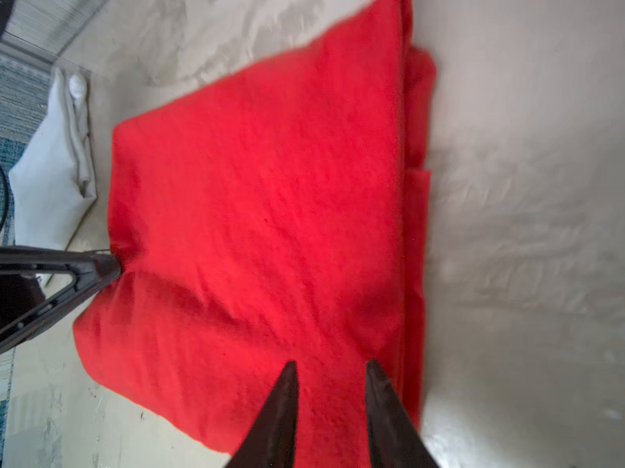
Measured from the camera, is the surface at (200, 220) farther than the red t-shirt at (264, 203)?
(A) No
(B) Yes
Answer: (B)
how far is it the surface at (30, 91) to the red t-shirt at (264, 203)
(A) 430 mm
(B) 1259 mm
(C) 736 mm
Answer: (C)
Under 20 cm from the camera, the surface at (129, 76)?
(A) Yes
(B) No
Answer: (B)
